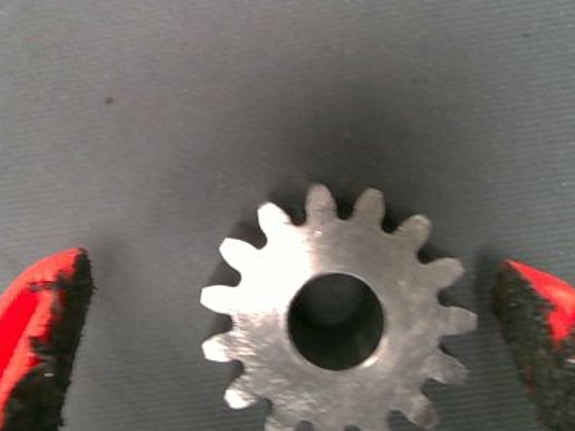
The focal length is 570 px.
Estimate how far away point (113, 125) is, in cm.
11.5
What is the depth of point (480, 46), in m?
0.110
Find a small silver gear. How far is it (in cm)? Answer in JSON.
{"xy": [359, 396], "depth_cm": 8.7}
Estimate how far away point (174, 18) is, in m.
0.115
